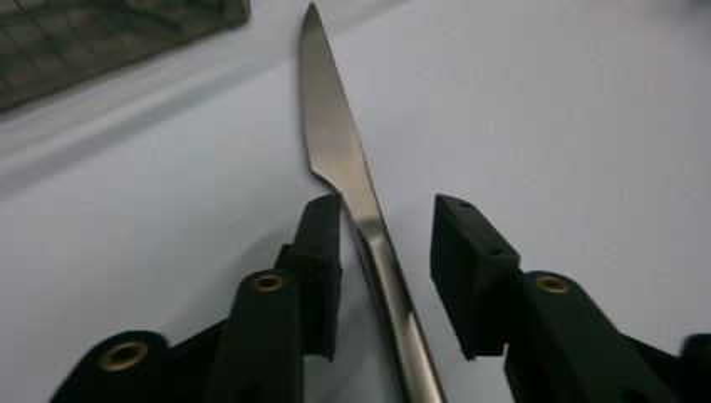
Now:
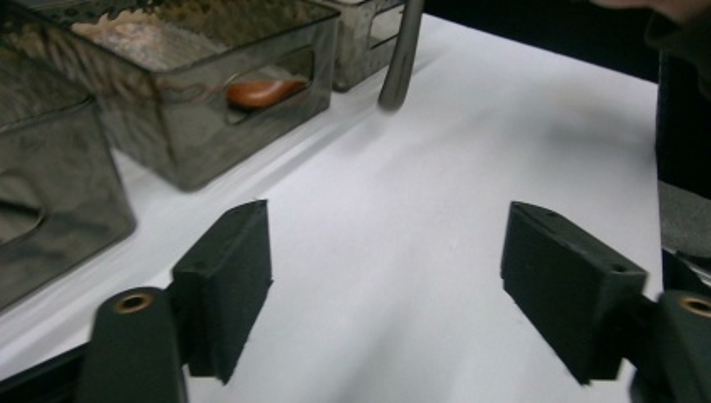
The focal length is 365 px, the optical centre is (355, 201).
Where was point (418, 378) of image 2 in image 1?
[549, 226]
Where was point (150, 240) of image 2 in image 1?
[263, 34]
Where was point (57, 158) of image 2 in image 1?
out of view
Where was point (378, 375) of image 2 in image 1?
[505, 213]
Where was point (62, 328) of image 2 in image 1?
[180, 98]
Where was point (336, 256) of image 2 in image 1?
[465, 89]
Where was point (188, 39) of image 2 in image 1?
out of view
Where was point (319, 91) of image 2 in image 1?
out of view
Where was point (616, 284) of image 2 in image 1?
on the gripper
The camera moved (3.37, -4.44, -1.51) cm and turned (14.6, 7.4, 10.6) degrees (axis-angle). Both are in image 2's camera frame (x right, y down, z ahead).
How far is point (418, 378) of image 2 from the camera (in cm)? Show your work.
In image 1: (549, 226)
Lens distortion: small
Corrected for the turn = (549, 226) rotated by (-14.6, -7.4, -10.6) degrees = (508, 286)
Disparity in y = 286 - 378 = -92 px
Pixels from centre = 286 - 201 = 85 px
Depth = (focal length * move down - pixels from centre * move ahead) / disparity = (365 * (-4.44) - 85 * (-1.51)) / (-92) = (-1620.6 - (-128.35)) / (-92) = -1492.25 / (-92) = 16.2 cm
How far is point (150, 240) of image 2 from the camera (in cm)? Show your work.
In image 1: (263, 34)
Lens distortion: small
Corrected for the turn = (263, 34) rotated by (-14.6, -7.4, -10.6) degrees = (199, 154)
Disparity in y = 154 - 240 = -86 px
Pixels from centre = 154 - 201 = -47 px
Depth = (focal length * move down - pixels from centre * move ahead) / disparity = (365 * (-4.44) - (-47) * (-1.51)) / (-86) = (-1620.6 - 70.97) / (-86) = -1691.57 / (-86) = 19.7 cm
